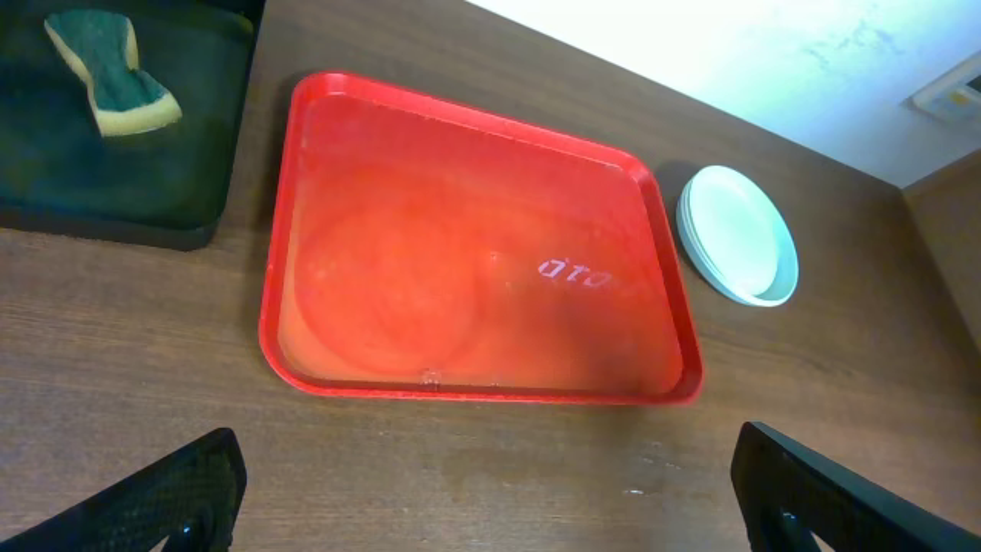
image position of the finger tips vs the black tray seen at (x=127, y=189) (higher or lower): lower
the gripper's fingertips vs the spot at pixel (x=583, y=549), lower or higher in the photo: higher
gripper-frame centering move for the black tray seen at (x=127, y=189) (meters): 0.259 left, 0.026 down
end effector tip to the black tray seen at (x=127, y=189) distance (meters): 0.376
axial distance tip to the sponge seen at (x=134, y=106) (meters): 0.299
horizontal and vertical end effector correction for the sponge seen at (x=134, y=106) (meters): 0.256 left, 0.026 up
